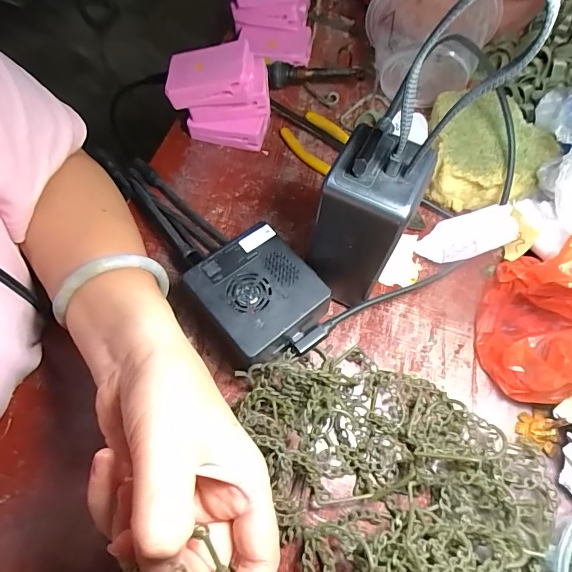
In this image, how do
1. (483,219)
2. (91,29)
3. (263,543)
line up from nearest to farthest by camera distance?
(263,543) < (483,219) < (91,29)

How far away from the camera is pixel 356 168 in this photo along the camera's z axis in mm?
210

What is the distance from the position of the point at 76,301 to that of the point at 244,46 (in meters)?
0.252

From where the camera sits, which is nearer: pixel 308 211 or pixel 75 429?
pixel 75 429

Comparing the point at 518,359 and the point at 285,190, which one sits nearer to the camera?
the point at 518,359

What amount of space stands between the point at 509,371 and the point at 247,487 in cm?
19.3

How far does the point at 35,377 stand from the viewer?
0.299 m

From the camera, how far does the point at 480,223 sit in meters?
0.330

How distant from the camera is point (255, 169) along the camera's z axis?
38.3 centimetres

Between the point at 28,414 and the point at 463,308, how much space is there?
332mm

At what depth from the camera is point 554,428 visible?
0.270m

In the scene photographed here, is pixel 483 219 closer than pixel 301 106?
Yes

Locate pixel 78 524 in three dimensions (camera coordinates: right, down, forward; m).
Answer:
(-0.132, 0.151, 0.263)

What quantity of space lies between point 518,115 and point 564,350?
0.232 meters

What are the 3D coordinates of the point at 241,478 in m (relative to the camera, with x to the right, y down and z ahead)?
(-0.020, 0.089, 0.191)

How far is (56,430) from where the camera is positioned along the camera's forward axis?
0.934 feet

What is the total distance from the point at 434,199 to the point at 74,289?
0.301 m

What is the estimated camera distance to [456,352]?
0.317 meters

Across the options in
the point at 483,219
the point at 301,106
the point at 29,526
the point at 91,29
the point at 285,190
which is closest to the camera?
the point at 29,526

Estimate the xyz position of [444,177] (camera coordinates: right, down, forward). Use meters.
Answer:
(0.134, -0.092, 0.352)

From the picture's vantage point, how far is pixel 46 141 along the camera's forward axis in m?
0.278

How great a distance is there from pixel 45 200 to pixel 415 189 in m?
0.249

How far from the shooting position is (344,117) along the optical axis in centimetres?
41.5
